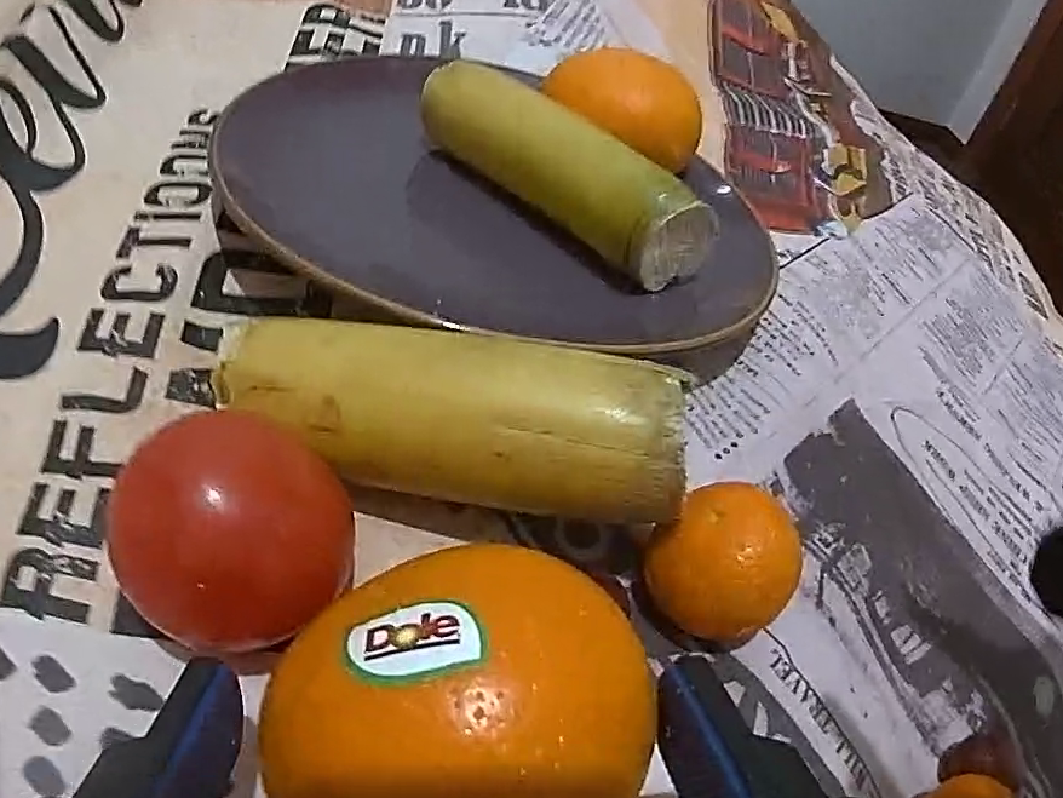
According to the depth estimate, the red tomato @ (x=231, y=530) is 12.5 cm from the camera.
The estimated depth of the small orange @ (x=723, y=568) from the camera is 15.4 cm.
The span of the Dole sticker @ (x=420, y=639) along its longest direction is 1.9 cm.
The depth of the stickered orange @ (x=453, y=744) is 9.5 cm.
